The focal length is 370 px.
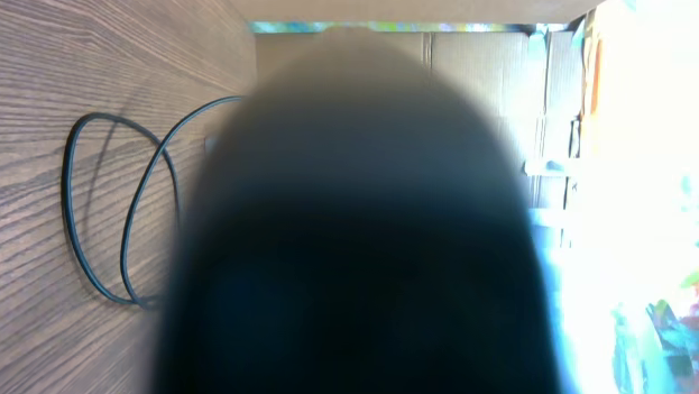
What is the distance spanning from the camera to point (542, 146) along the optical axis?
961mm

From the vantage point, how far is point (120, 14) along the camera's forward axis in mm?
341

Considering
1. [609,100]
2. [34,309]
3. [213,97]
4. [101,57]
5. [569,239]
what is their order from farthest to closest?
[569,239], [609,100], [213,97], [101,57], [34,309]

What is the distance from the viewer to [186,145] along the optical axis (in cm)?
48.2

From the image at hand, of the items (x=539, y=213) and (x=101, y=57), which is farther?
(x=539, y=213)

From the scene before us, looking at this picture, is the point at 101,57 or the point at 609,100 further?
the point at 609,100

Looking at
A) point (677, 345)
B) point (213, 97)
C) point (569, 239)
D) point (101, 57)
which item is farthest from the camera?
point (677, 345)

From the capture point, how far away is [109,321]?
1.019 feet

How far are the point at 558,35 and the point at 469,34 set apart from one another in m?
0.225

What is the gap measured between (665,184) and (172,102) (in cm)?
120.5

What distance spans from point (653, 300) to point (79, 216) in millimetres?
1379

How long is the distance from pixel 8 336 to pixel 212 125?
41.3 centimetres

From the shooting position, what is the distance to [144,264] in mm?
367

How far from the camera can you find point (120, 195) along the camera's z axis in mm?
333

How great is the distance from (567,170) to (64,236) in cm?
106.7

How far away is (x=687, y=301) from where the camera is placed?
41.59 inches

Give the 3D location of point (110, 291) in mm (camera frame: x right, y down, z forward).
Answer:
(-208, 82, 314)

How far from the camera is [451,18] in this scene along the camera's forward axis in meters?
0.847

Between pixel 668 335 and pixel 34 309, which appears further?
pixel 668 335

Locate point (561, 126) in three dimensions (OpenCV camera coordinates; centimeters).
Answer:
(55.6, -18.5, 94.9)

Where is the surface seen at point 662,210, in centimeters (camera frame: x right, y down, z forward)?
(86.5, 3.7, 99.4)

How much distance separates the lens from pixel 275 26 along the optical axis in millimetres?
887

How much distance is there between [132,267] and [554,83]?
1.004 metres
